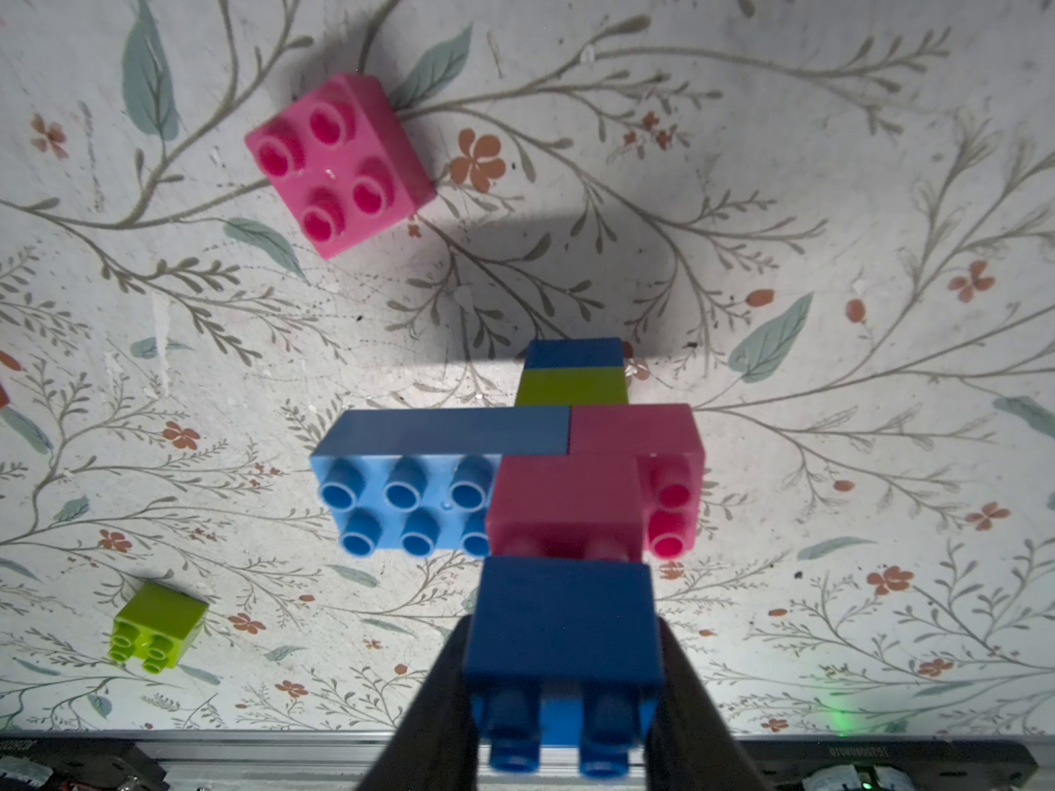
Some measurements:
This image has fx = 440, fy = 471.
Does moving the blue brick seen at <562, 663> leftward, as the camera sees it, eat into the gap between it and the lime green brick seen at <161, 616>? Yes
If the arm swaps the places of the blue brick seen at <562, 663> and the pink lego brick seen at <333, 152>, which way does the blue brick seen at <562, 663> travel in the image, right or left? Left
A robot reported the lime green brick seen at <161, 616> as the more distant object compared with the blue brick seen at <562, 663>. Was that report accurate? Yes
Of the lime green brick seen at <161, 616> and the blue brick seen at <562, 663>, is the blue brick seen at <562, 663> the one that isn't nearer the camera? No
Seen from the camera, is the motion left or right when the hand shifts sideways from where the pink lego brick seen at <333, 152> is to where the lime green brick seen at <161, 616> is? Left
